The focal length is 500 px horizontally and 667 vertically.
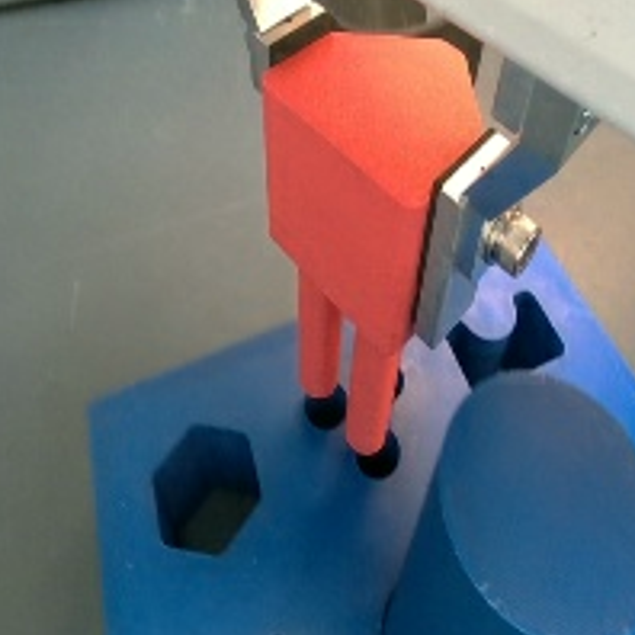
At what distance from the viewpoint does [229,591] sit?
177 mm

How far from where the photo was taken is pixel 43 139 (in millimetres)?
376

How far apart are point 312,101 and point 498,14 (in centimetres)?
5.8

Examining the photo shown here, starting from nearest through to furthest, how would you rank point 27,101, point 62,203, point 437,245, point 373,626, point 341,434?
point 437,245 → point 373,626 → point 341,434 → point 62,203 → point 27,101

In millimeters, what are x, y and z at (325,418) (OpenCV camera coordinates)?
(4, 33, 221)

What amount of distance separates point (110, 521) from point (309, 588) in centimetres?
7.8

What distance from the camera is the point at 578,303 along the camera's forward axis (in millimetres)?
240

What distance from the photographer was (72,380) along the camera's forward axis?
0.278 m

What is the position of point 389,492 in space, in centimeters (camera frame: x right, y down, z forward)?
(2.8, 5.1, 19.4)

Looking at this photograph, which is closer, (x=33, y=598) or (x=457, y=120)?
(x=457, y=120)

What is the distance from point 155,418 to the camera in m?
0.210

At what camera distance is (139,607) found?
17.5 cm

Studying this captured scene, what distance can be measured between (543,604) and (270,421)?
0.463 feet

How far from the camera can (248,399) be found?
0.214m

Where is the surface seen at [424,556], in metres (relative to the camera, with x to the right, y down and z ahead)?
(0.023, 0.038, 0.104)

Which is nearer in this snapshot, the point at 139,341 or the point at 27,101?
the point at 139,341

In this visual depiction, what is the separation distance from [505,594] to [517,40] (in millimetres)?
65

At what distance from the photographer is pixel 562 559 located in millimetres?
83

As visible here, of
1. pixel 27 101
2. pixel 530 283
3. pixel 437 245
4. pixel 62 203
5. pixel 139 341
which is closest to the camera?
pixel 437 245

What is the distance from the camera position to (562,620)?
0.079 m

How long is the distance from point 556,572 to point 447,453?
0.023 metres

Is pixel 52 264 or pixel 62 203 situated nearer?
pixel 52 264

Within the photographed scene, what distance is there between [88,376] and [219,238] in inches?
4.01
